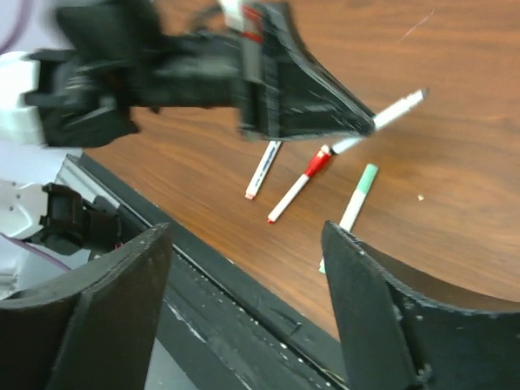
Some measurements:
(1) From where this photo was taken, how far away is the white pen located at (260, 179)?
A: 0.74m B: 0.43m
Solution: B: 0.43m
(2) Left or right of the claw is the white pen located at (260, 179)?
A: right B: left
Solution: A: right
